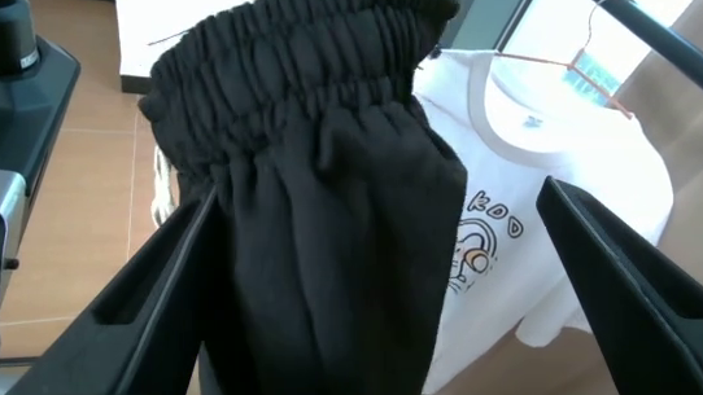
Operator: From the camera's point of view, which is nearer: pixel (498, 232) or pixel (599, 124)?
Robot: Pixel (599, 124).
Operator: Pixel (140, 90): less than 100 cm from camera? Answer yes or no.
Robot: No.
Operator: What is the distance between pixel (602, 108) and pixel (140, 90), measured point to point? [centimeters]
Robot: roughly 194.5 cm
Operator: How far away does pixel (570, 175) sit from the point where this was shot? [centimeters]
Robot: I'd say 61.7 cm.
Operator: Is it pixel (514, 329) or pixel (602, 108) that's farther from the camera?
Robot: Pixel (514, 329) is further.
